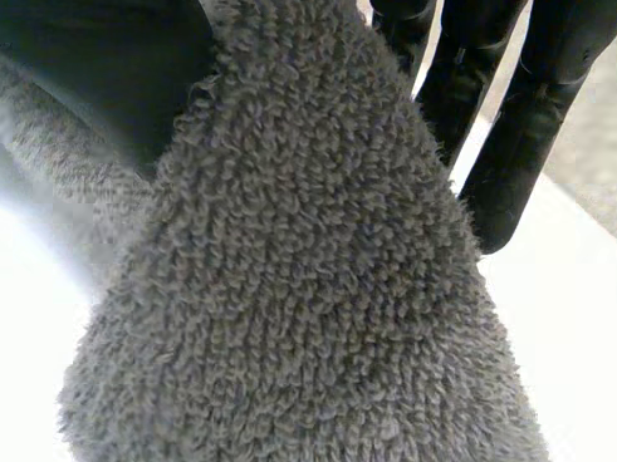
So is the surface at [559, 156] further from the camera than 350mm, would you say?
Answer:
Yes.
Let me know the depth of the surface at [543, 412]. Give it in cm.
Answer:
37.6cm.
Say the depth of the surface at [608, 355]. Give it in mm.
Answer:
449mm.
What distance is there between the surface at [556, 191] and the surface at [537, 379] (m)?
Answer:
0.344m.
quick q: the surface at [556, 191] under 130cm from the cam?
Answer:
Yes.
